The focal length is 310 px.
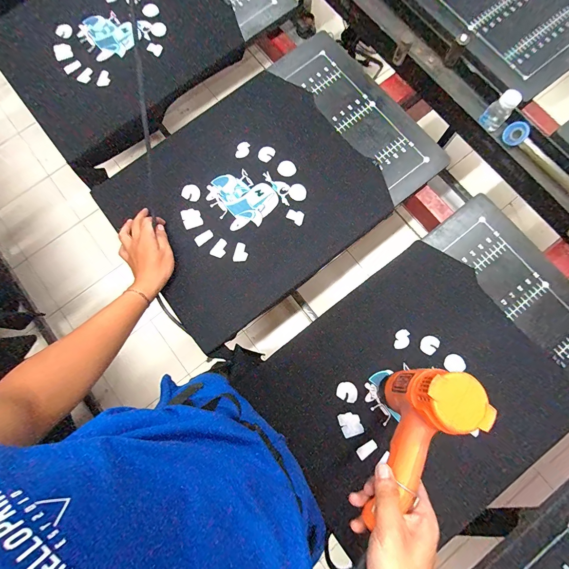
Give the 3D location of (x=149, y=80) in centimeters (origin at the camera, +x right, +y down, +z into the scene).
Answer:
(-32.9, -49.8, 75.0)

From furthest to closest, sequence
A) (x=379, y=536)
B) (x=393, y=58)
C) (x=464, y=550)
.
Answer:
(x=393, y=58)
(x=464, y=550)
(x=379, y=536)

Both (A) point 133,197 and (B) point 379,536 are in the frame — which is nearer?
(B) point 379,536

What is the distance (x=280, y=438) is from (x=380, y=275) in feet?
1.085

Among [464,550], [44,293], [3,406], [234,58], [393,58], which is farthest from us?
[44,293]

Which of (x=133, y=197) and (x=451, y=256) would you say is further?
(x=133, y=197)

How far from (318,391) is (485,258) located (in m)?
0.394

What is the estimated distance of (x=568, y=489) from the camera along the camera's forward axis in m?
0.519

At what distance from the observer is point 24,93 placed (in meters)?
0.579

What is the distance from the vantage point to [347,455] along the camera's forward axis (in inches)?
20.28

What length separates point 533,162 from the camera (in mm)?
592

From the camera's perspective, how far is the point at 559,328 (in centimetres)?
54.8

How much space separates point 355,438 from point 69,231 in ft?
5.607

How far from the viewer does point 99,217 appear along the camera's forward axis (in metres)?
1.586

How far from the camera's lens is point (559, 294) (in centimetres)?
55.7

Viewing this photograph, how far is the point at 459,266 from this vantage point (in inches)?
22.48

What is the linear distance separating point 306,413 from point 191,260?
1.149 feet

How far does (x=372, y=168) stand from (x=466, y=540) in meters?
0.683

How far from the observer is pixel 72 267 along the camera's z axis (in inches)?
60.68

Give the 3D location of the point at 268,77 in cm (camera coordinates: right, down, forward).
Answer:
(-3.2, -42.5, 63.1)

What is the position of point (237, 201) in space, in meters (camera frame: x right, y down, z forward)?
(-0.091, -0.163, 0.604)

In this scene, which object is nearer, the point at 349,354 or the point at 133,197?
the point at 349,354

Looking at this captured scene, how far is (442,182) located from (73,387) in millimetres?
1581
